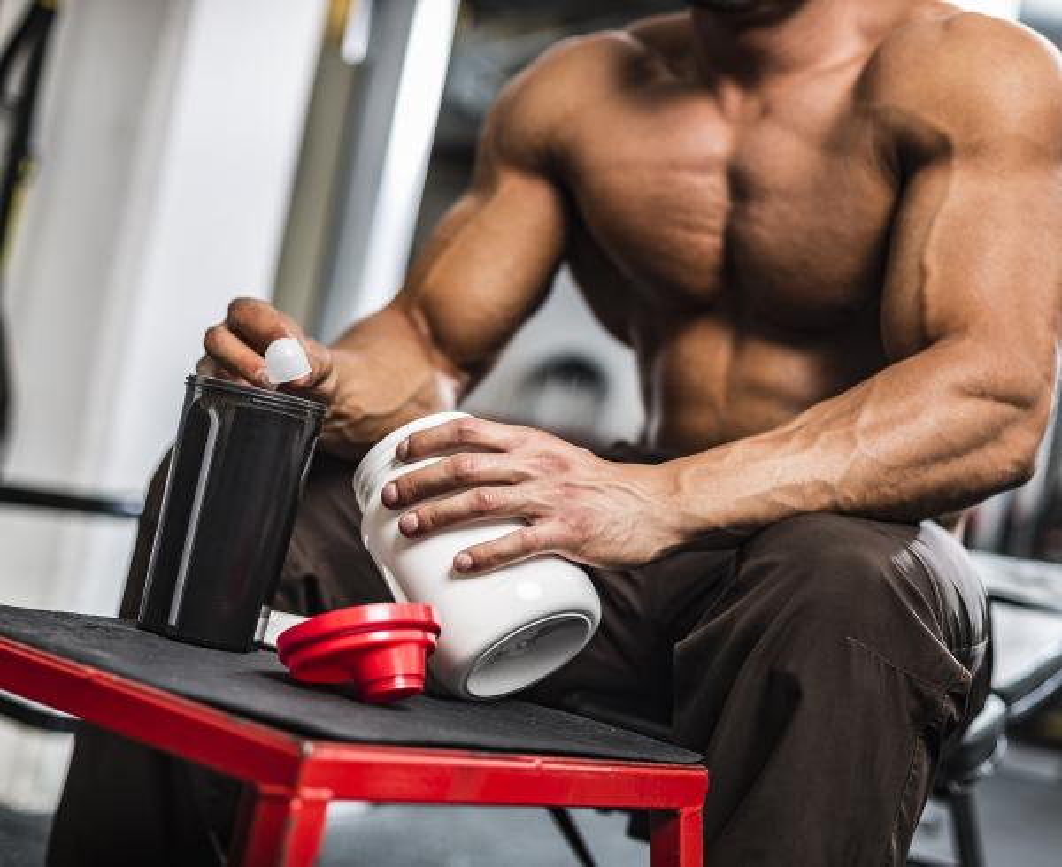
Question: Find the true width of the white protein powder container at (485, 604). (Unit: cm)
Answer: 10.8cm

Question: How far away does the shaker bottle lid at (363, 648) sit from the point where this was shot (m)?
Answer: 1.239m

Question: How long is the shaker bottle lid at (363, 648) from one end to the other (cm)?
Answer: 9.3cm

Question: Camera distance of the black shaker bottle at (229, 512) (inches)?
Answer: 52.2in

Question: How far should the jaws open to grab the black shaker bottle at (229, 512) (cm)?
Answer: 8.2cm

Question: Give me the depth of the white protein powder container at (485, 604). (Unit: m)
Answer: 1.318m

